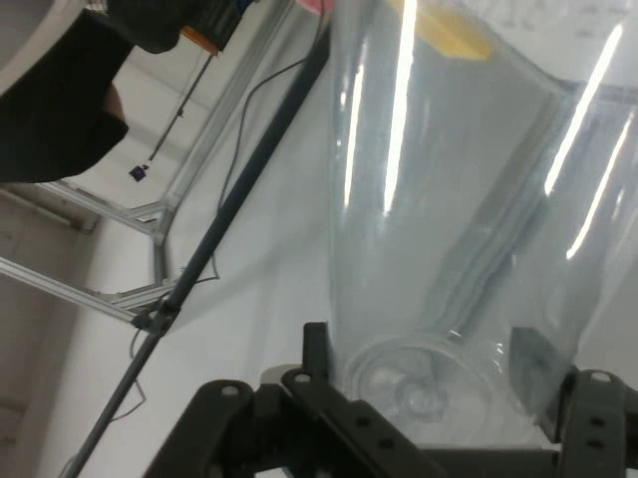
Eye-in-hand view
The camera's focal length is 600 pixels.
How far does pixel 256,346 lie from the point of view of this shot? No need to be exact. roughly 182 centimeters
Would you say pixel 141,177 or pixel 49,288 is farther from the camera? pixel 141,177
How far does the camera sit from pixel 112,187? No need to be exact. roughly 540 centimeters
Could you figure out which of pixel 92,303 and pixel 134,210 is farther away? pixel 134,210
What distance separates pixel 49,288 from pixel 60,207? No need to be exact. roughly 390 centimeters
